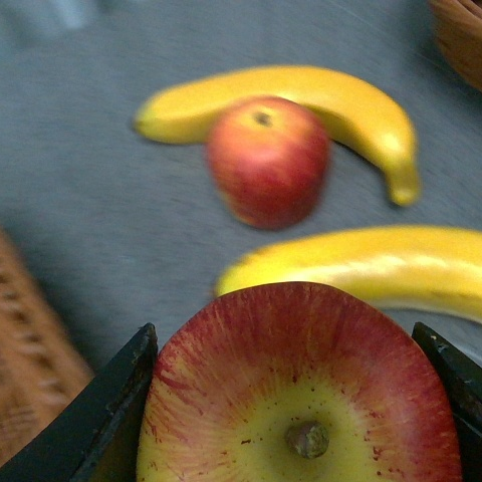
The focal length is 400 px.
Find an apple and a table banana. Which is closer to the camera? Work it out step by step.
Apple: at (288, 382), depth ≈ 7.4 cm
Table banana: at (359, 115), depth ≈ 24.2 cm
Comparison: 7.4 < 24.2
Closer: apple
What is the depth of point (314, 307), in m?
0.08
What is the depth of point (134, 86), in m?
0.34
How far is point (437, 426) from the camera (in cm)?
7.0
